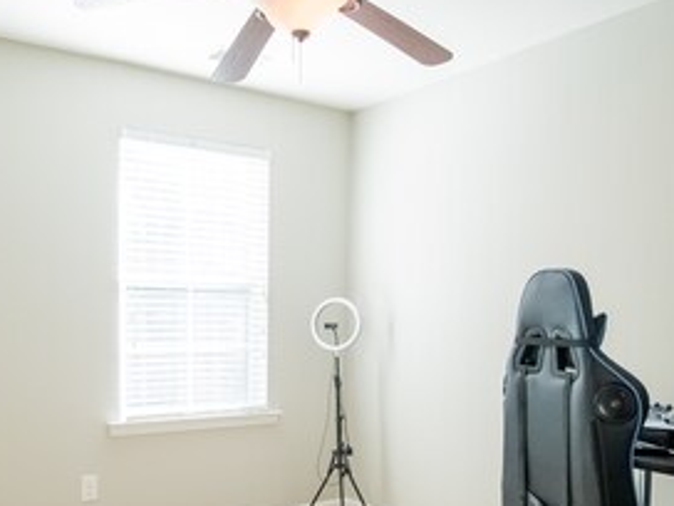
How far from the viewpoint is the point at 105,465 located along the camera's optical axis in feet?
12.1

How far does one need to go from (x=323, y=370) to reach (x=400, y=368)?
0.55m

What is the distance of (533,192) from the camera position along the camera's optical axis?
3717 millimetres

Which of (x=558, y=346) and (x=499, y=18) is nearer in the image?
(x=558, y=346)

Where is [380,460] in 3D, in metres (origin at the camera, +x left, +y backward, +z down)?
(-0.27, -4.44, 1.31)

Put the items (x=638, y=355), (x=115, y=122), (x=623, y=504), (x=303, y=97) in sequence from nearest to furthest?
(x=623, y=504) → (x=638, y=355) → (x=115, y=122) → (x=303, y=97)

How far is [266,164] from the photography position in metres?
4.49

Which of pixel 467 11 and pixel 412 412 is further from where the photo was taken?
pixel 412 412

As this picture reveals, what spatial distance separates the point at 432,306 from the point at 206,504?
5.74 feet

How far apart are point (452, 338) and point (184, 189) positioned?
5.64 ft

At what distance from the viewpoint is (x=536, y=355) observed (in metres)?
2.09

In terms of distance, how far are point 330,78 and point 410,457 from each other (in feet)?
7.30

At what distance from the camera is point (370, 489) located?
4480mm

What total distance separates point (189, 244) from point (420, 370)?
5.00 ft

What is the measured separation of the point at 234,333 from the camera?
428 cm

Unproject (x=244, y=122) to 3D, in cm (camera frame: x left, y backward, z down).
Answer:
(56, -442, -74)

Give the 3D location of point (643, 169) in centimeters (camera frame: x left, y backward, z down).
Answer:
(-130, -330, -33)

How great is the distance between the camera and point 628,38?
3409mm

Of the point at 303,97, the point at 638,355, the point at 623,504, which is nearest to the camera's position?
the point at 623,504

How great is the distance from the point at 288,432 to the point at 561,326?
2813mm

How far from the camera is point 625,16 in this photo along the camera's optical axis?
11.2 ft

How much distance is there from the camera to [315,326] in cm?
465
